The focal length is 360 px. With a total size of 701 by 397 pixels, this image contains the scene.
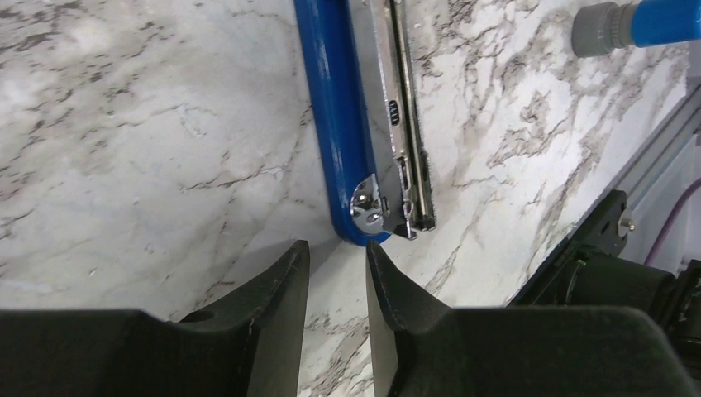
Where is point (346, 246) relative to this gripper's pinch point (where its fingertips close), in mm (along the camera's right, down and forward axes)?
(4, 2, 18)

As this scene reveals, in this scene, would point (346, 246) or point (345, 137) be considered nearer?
point (345, 137)

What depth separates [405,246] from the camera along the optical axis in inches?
7.46

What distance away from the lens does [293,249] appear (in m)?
0.13

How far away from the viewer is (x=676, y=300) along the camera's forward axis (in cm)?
24.8

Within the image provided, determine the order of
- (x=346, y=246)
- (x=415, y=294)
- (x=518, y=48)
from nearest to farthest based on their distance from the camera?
(x=415, y=294), (x=346, y=246), (x=518, y=48)

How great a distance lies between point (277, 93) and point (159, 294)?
83mm

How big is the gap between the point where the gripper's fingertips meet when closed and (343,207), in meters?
0.02

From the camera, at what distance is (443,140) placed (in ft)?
0.62

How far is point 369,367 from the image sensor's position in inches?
7.61

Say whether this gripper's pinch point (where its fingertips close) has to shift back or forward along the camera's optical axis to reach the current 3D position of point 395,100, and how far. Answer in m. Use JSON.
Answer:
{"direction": "back", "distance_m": 0.019}

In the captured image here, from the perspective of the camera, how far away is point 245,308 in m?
0.08

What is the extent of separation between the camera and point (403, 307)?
0.08 meters

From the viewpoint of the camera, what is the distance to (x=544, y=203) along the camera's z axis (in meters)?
0.27

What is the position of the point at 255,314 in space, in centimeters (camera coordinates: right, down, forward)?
(-2.0, 2.3, 7.4)

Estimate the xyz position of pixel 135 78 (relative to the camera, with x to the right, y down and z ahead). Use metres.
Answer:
(-0.066, -0.038, 0.107)

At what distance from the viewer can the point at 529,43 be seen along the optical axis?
8.44 inches

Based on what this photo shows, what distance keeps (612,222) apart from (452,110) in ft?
0.80

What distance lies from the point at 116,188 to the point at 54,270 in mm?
29

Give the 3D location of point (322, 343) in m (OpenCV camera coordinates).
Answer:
(-0.015, 0.067, 0.171)

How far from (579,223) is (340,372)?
0.25 meters

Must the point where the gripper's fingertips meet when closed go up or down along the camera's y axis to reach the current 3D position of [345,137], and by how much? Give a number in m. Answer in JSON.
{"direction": "up", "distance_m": 0.045}

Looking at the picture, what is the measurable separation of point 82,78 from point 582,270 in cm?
33.3

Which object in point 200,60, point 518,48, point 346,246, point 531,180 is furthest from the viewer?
point 531,180

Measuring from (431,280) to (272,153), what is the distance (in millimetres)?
123

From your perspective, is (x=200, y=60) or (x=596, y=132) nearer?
(x=200, y=60)

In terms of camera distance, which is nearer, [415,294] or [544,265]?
[415,294]
